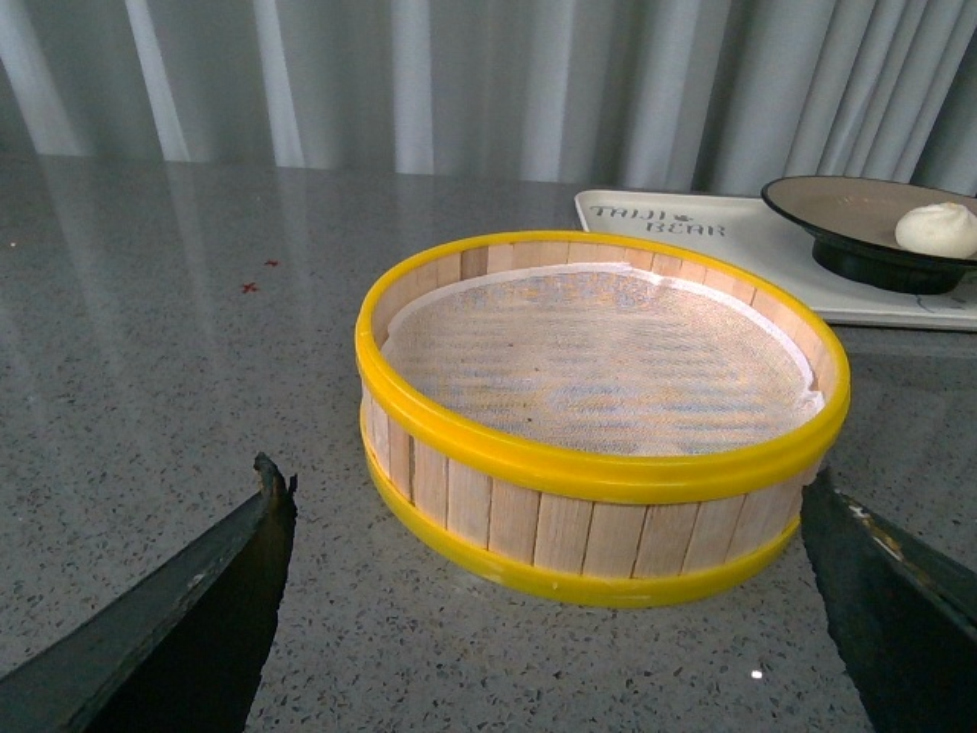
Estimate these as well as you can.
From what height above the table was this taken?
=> 0.195 m
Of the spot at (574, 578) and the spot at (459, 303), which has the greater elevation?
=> The spot at (459, 303)
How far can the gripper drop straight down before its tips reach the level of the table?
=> 0.123 m
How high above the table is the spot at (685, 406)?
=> 0.029 m
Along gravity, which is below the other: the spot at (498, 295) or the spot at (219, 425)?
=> The spot at (219, 425)
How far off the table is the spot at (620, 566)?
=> 0.024 m
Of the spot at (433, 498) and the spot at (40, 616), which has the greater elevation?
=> The spot at (433, 498)
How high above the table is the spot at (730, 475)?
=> 0.063 m
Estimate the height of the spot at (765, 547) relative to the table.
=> 0.016 m
